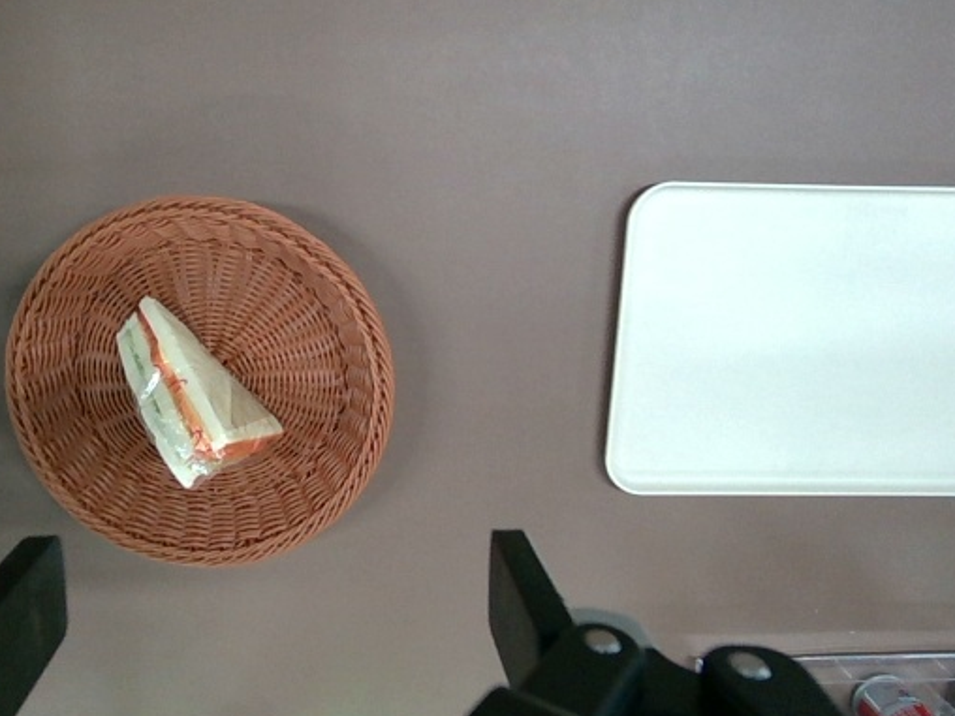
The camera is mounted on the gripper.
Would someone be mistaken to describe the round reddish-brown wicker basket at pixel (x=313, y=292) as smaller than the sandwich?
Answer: yes
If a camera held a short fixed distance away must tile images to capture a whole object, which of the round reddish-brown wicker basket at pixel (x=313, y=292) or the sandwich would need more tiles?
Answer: the round reddish-brown wicker basket
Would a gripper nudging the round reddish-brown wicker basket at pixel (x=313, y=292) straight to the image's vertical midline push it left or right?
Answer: right
